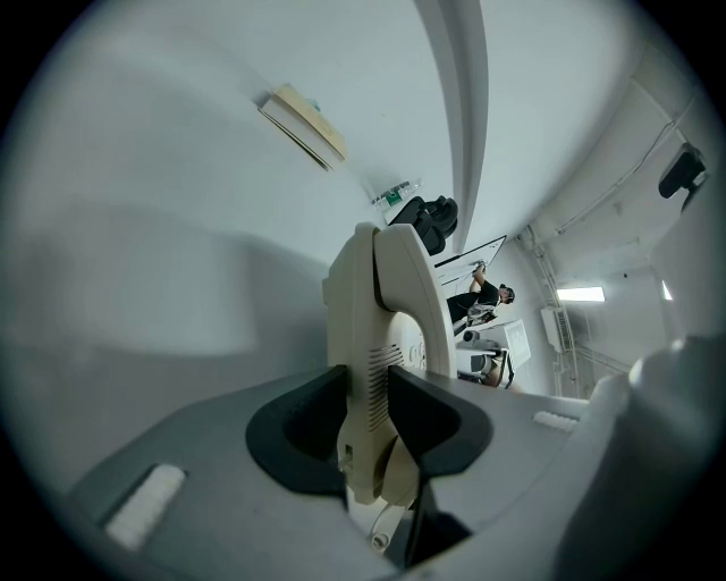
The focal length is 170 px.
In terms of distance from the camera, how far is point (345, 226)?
35.9cm

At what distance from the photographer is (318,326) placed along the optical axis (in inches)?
7.38

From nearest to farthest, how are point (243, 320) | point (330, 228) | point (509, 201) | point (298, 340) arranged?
point (243, 320) → point (298, 340) → point (330, 228) → point (509, 201)

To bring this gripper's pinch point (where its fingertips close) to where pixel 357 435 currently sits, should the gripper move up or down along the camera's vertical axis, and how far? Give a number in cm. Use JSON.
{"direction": "down", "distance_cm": 4.6}

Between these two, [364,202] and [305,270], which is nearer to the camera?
[305,270]

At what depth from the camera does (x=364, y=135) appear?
0.683 metres

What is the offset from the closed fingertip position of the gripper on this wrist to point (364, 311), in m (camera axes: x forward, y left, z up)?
(-0.007, 0.009, 0.039)

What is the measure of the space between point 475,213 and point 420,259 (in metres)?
2.005

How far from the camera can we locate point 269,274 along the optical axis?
15.2 centimetres

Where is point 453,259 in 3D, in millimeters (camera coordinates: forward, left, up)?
(1762, -966, 312)

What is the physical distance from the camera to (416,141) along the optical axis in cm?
79.0

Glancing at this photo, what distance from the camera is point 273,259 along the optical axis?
16.2 centimetres

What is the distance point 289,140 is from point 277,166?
124mm

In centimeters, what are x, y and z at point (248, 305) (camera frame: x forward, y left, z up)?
(12.3, 9.5, -1.5)

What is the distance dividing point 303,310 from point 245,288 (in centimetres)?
6.5

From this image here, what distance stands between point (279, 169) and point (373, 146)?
0.820 meters

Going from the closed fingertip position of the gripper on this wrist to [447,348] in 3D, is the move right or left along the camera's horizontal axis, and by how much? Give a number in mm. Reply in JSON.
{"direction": "right", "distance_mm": 41}

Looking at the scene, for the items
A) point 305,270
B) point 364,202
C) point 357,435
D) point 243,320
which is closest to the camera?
point 357,435

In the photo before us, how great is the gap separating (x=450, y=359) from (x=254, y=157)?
1.004 feet

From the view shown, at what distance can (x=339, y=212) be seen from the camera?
355 mm

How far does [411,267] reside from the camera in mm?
101

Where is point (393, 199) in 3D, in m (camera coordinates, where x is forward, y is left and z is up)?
(0.642, -0.110, 0.357)

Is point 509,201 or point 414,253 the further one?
point 509,201

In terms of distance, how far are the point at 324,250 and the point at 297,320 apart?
5.05 inches

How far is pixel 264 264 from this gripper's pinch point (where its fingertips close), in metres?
0.135

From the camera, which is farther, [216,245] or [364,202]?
[364,202]

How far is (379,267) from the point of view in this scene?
0.108 meters
